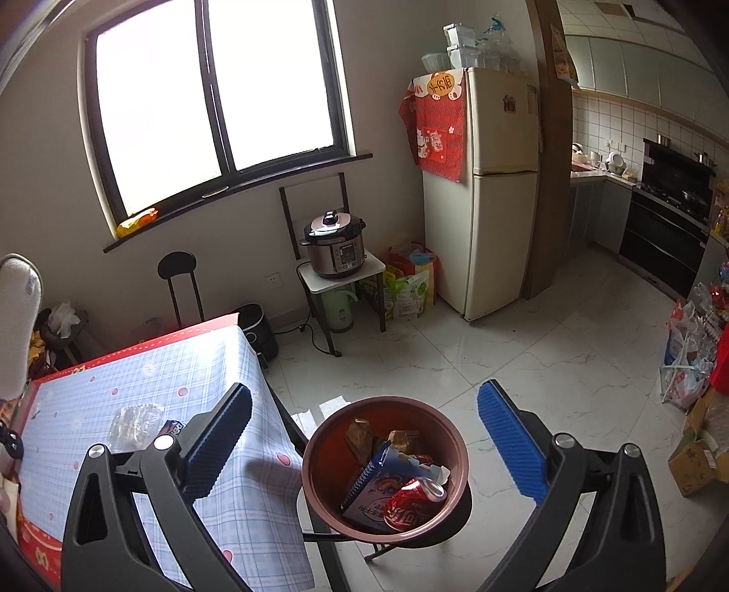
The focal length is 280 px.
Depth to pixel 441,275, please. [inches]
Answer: Roughly 66.7 inches.
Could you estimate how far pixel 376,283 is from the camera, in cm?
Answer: Pixel 376,283 sits about 148.1 centimetres away.
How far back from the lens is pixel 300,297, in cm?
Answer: It's roughly 174.9 centimetres from the lens.
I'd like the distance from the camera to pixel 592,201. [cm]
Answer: Around 183.3 centimetres.
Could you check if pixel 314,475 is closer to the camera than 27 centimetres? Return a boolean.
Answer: false
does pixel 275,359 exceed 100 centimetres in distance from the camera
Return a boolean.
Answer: true
